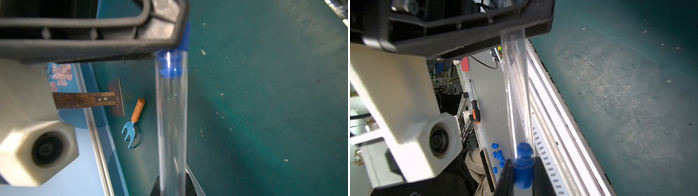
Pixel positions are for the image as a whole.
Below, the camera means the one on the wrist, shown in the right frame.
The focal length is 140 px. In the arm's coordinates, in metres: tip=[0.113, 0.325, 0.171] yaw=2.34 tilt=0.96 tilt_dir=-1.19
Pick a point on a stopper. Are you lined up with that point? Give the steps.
Stopper: at (523, 172)
Going straight down, the gripper lands at: (616, 116)
Gap right in the picture ≈ 0.013 m (measured in the arm's xy plane; from this camera angle, the point appears left of the landing spot)
Gap up in the picture ≈ 0.009 m (measured in the arm's xy plane; from this camera angle, the point appears below the landing spot)
Picture right, in the arm's axes = (cos(yaw), sin(yaw)) = (cos(2.34), sin(2.34)) = (-0.696, 0.718)
Picture up, in the arm's axes = (-sin(yaw), cos(yaw)) = (-0.718, -0.696)
Move = gap right × picture right + gap up × picture up = 0.013 × (-0.696, 0.718) + 0.009 × (-0.718, -0.696) = (-0.016, 0.003) m
Target = tip + move = (0.113, 0.325) + (-0.016, 0.003) = (0.097, 0.328) m
Length of the move = √((-0.016)² + 0.003²) = 0.016 m
Lined up (within 0.02 m)? 0.016 < 0.02, so yes
